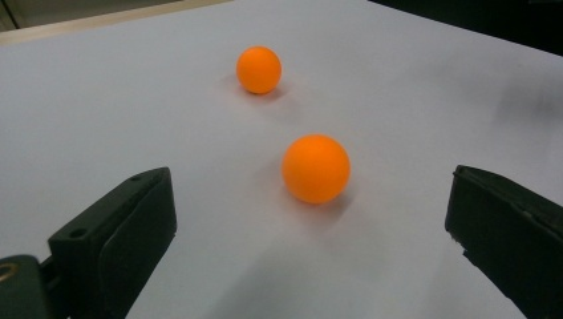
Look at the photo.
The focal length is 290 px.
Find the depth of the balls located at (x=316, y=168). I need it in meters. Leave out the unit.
0.153

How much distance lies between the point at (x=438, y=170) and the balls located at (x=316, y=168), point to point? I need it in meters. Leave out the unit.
0.114

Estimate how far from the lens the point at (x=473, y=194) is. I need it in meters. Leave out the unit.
0.073

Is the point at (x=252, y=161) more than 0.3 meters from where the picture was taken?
No

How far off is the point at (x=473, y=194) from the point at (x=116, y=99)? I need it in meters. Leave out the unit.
0.258

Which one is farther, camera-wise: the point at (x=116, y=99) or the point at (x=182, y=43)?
point at (x=182, y=43)

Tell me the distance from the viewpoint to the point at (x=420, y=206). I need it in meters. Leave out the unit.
0.185

